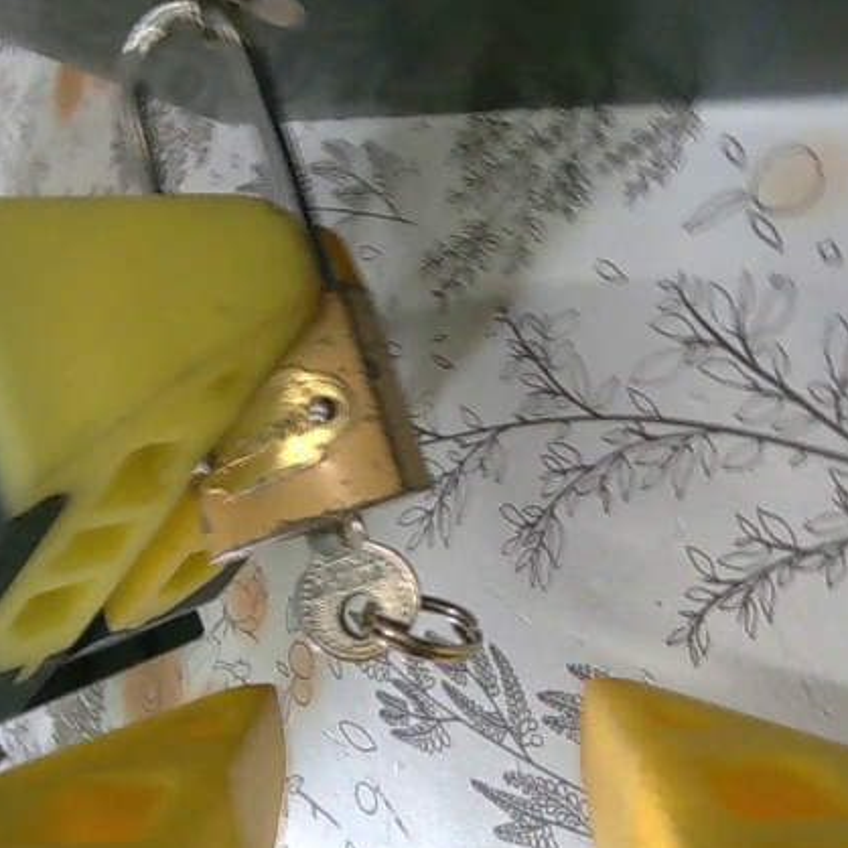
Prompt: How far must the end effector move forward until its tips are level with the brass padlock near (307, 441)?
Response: 1.0 cm

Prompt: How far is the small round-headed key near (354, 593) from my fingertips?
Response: 1.8 cm

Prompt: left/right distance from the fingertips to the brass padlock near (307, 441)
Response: 1.4 cm to the left

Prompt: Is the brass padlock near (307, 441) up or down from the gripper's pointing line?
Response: up

